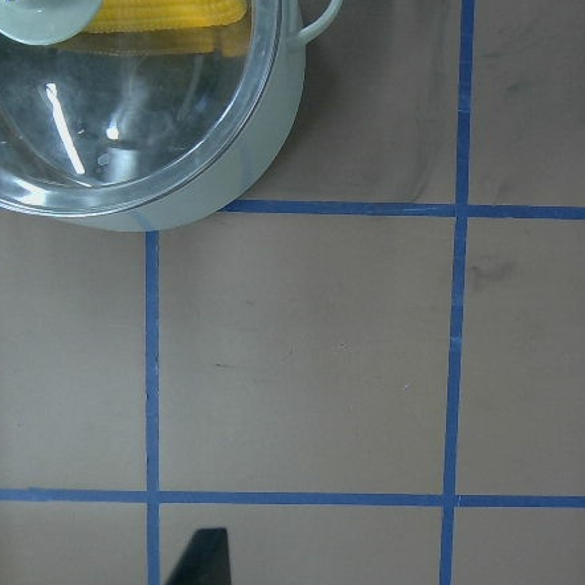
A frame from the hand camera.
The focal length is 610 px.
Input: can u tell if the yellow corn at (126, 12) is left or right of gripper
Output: left
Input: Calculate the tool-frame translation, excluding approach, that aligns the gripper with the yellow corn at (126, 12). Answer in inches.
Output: 6.4 in left, 8.8 in up
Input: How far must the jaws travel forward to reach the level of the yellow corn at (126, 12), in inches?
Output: approx. 9.7 in
